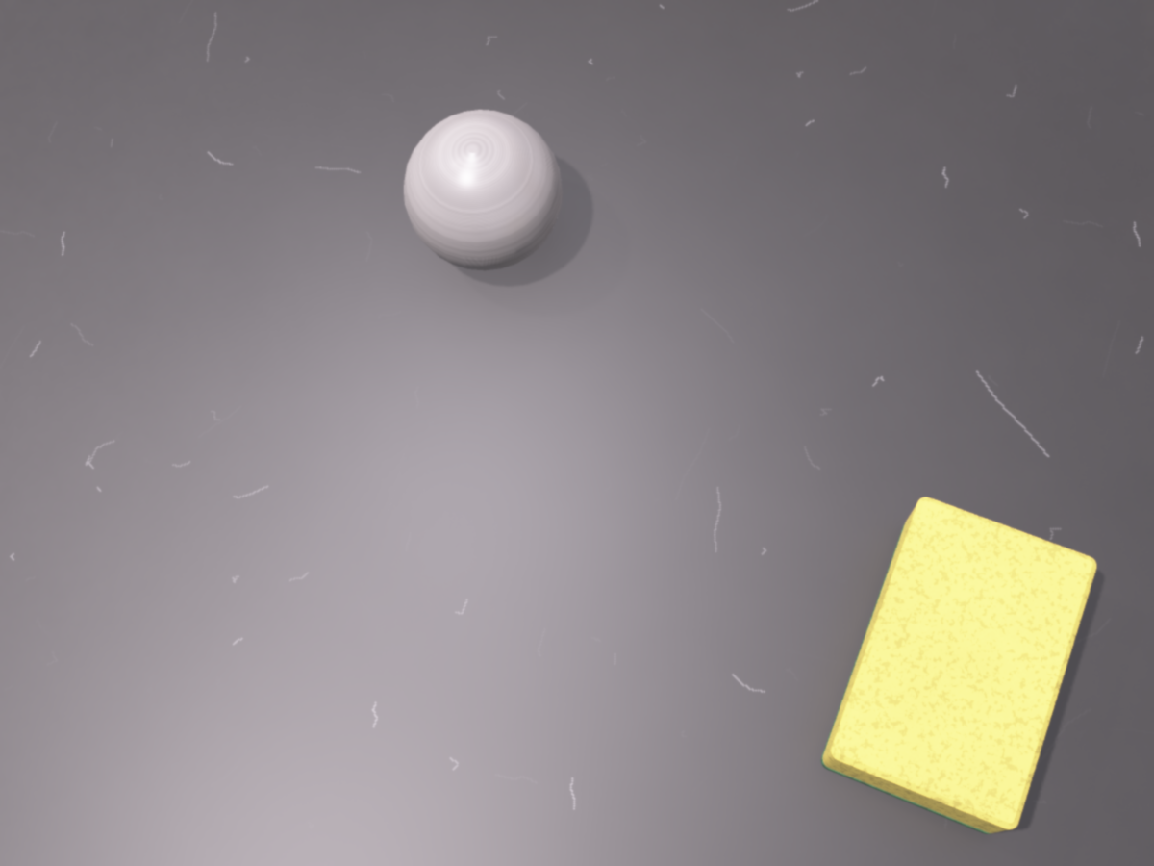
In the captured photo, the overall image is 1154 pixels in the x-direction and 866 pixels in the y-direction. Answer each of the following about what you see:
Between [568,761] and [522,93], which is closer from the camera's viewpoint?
[568,761]

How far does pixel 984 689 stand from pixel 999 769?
0.03 m

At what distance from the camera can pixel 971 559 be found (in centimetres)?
50.3

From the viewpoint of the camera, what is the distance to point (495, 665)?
539mm

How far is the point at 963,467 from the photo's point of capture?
0.55 m

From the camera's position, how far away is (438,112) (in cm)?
62.6

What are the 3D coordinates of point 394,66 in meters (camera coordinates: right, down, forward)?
(-0.085, -0.172, 0.635)

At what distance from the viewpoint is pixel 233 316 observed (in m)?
0.60

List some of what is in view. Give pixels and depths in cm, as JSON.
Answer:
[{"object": "ball", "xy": [483, 190], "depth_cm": 53.9}]

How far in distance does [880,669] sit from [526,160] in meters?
0.24

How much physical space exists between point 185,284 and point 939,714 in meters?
0.37

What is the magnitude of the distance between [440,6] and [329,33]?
0.06 m

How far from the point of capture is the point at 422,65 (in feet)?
2.08

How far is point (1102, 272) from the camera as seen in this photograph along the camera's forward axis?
1.898 ft

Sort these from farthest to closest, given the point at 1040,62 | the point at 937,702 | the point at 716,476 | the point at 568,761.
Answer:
the point at 1040,62 > the point at 716,476 > the point at 568,761 > the point at 937,702

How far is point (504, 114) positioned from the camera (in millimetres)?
560

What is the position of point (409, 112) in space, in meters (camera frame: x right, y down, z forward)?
(-0.078, -0.148, 0.627)

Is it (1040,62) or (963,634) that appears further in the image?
(1040,62)
